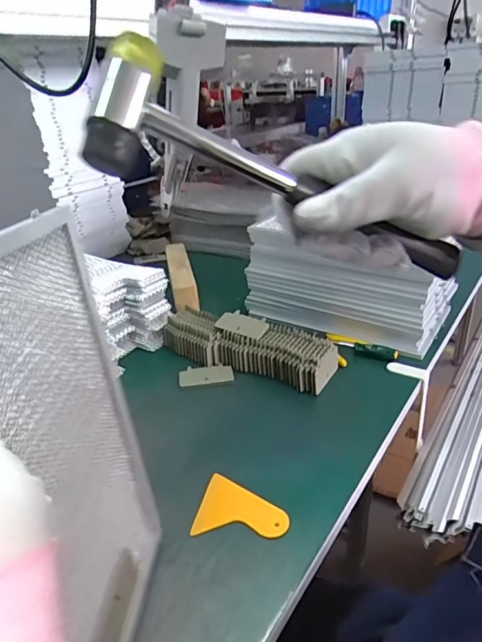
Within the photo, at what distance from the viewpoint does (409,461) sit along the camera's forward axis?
1.50m

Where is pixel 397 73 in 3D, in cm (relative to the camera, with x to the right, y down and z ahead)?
(38.4, -61.0, 115.1)

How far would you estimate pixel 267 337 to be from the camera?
0.75 m

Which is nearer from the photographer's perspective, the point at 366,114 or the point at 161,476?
the point at 161,476

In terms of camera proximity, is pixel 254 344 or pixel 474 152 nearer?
pixel 474 152

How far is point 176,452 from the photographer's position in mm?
540

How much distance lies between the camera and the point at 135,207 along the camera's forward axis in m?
1.24

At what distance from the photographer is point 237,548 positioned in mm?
477

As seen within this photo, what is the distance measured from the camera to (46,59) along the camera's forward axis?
0.98m

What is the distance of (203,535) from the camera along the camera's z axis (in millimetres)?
494

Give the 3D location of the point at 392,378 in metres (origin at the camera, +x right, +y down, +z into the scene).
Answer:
(0.238, 0.090, 0.735)

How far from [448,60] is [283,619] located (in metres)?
1.22

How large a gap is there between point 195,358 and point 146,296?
0.13 metres

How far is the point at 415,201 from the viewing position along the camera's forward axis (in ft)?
0.75

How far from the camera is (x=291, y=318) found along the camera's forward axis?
87.6 cm

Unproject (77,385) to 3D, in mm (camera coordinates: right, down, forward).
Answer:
(-137, 54, 390)

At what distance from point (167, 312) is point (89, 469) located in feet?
1.48

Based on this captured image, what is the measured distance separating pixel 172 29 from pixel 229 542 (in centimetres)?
48.4

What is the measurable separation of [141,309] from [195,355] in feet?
0.41

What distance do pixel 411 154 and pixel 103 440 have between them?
1.096ft

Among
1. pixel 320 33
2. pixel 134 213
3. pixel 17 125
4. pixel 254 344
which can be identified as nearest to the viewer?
pixel 254 344

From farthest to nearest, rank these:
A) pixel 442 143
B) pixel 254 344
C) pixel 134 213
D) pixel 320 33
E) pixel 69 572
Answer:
1. pixel 320 33
2. pixel 134 213
3. pixel 254 344
4. pixel 69 572
5. pixel 442 143

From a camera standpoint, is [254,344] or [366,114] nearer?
[254,344]
